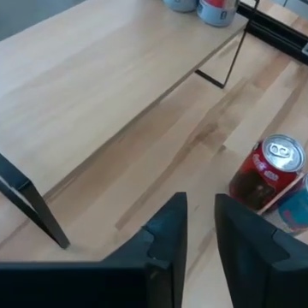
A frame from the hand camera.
delta to the blue can at pixel column 307, row 204 (gripper frame): right 13.4 cm, then down 9.8 cm, then forward 17.1 cm
